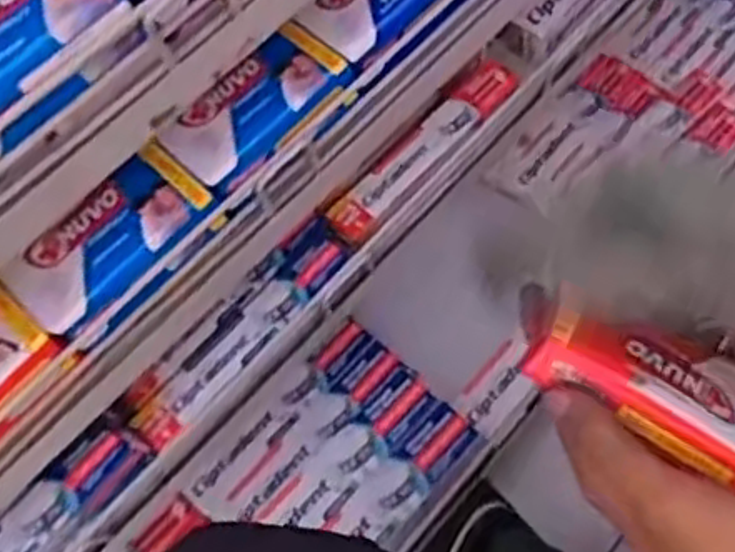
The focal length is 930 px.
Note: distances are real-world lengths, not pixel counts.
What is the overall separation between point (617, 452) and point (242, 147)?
0.24 metres

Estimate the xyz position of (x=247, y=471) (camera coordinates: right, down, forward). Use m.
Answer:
(-0.097, 0.165, 0.862)

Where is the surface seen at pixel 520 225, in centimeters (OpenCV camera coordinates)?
(15.9, -5.2, 93.6)

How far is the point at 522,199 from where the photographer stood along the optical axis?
3.011ft

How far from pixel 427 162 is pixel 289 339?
149 mm

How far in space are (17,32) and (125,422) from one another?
12.67 inches

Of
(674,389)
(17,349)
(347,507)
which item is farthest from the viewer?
(347,507)

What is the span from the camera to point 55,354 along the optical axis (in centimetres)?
45.7

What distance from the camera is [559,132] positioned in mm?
918

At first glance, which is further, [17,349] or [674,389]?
[17,349]

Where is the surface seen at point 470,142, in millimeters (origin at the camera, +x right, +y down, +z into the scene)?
(75, -95, 650)

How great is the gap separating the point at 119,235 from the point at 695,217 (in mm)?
274

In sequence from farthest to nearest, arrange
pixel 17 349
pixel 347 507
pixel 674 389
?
pixel 347 507 → pixel 17 349 → pixel 674 389

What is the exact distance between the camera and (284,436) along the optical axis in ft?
2.85

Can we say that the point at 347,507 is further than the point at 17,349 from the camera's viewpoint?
Yes

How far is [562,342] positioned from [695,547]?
0.08 m

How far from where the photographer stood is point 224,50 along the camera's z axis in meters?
0.39

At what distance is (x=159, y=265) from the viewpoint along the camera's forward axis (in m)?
0.47

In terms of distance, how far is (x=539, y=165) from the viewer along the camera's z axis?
91.4 cm

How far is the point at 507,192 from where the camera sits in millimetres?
919

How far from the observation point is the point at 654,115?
0.87 m

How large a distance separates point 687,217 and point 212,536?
0.30 meters
